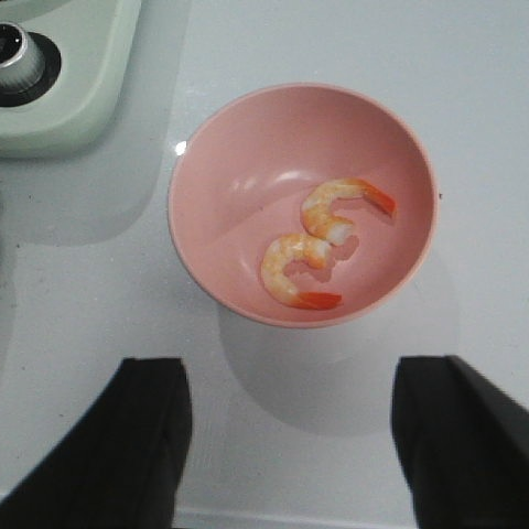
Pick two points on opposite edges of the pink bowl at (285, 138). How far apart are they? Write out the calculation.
Physical size: about 13.4 cm
Edges: (169, 205), (436, 205)
Size in pixels = 436 - 169 = 267 px
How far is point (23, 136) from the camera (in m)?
0.30
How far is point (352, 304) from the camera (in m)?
0.28
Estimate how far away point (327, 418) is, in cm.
29.4
